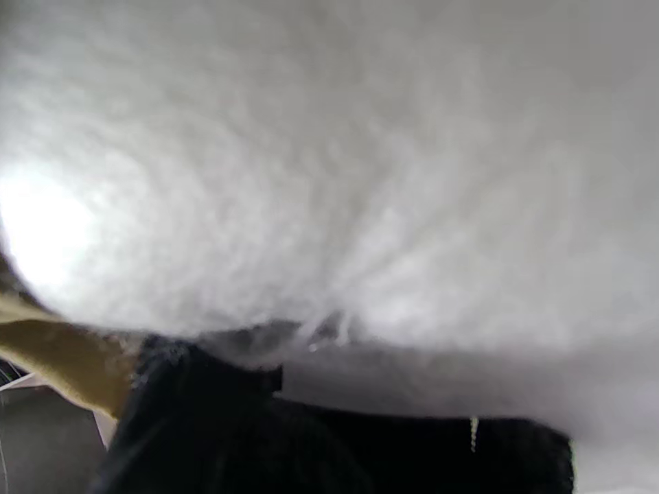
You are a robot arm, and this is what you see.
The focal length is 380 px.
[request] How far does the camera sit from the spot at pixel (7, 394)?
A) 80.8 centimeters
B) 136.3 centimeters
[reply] A)
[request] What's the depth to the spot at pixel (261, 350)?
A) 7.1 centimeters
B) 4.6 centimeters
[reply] A)
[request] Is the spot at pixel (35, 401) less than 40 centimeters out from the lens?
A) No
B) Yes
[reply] A)
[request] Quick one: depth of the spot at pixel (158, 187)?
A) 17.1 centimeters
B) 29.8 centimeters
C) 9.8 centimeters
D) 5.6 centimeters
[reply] D)
